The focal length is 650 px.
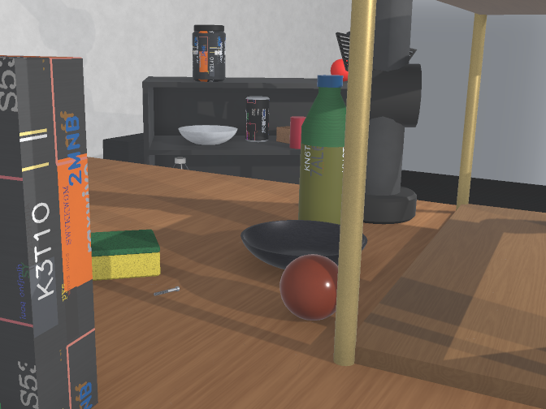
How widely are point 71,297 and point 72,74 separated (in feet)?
0.43

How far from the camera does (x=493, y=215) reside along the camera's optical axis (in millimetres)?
877

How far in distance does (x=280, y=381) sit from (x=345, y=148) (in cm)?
17.0

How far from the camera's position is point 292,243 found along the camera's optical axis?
2.467 ft

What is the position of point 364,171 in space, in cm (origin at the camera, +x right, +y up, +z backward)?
(6.3, 2.3, -45.0)

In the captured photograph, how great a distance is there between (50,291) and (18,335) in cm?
3.0

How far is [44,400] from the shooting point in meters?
0.37

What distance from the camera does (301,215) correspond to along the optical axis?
78.6 centimetres

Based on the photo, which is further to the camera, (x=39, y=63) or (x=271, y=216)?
(x=271, y=216)

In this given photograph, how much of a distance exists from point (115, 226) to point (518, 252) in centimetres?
48.7

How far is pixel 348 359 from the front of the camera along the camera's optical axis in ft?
1.58

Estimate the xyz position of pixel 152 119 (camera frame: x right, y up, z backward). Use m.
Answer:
(-0.336, 0.236, -1.784)

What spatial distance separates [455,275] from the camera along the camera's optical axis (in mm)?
641

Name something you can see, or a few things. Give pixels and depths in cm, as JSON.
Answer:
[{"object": "bottle", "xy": [322, 153], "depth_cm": 74.9}, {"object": "ball", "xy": [310, 286], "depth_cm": 53.1}, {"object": "bowl", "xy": [293, 240], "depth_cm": 75.5}]

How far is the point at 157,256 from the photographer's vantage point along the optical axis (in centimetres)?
64.9

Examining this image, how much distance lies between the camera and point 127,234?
686 mm
